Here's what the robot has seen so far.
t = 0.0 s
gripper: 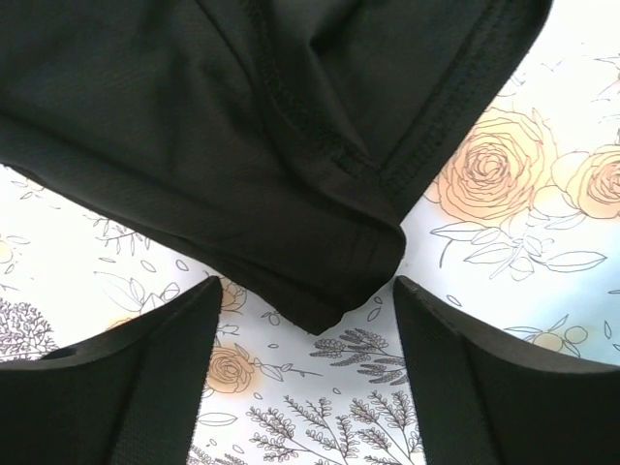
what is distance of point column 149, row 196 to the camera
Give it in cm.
14.2 cm

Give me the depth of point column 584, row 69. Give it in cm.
12.1 cm

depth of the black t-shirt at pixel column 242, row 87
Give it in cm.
13.1 cm

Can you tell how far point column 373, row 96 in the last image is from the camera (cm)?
12.9 cm

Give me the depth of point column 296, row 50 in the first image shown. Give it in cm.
12.3 cm

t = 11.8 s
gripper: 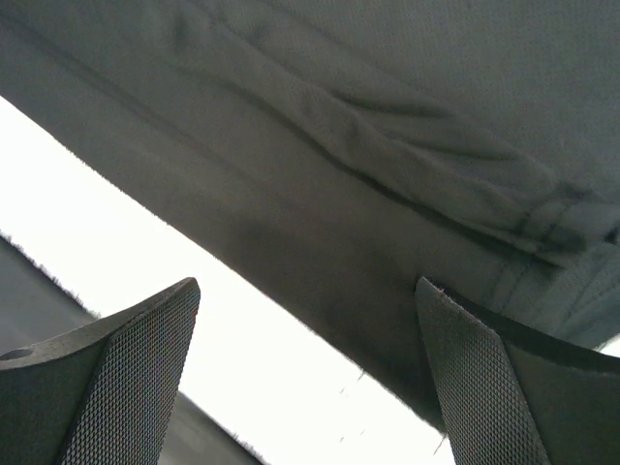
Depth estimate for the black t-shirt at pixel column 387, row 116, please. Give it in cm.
13.0 cm

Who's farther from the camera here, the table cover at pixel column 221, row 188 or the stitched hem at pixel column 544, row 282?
The table cover

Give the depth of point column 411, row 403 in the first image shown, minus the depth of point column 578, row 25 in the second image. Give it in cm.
6.2 cm

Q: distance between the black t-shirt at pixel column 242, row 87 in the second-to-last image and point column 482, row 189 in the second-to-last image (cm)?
9.2 cm

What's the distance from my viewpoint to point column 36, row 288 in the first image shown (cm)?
17.4 cm

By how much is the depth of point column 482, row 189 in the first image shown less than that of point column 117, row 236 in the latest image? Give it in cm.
6.3 cm

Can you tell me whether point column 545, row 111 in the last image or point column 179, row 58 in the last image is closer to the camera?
Point column 545, row 111 in the last image

